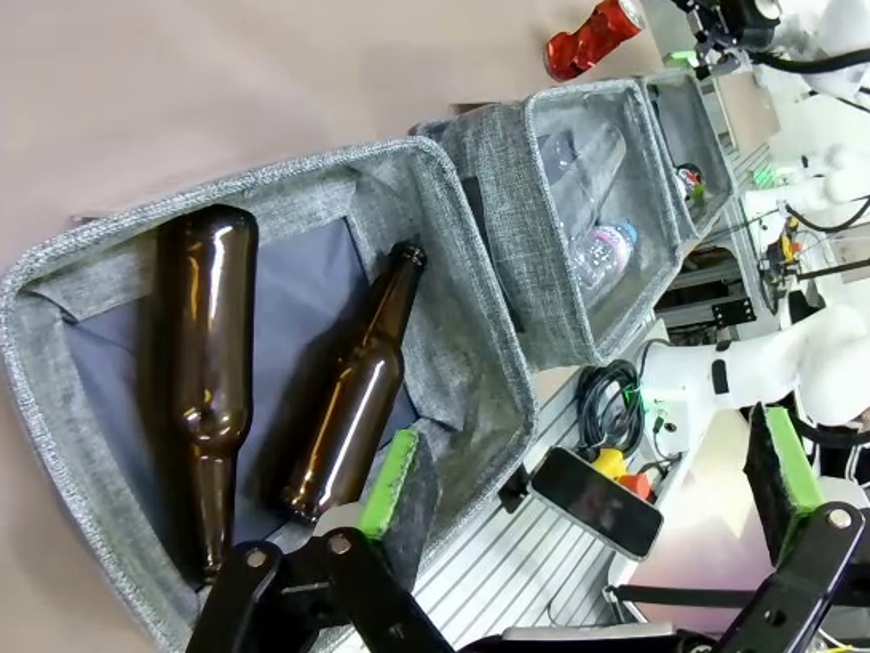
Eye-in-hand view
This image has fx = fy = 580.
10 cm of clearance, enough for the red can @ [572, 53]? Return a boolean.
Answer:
true
